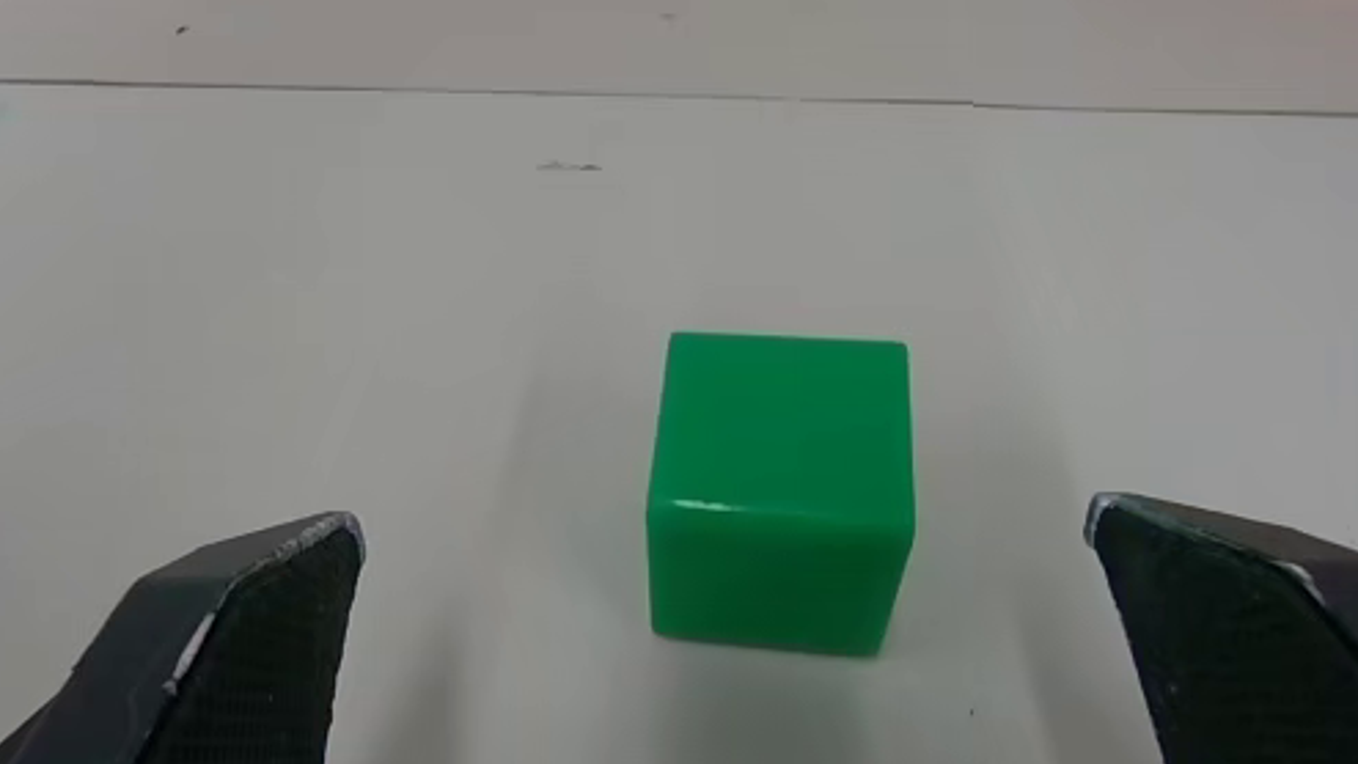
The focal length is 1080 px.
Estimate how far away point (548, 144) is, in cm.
20.3
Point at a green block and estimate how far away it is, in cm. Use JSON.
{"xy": [782, 490], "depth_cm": 11.4}
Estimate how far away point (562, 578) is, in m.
0.140
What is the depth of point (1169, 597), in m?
0.089
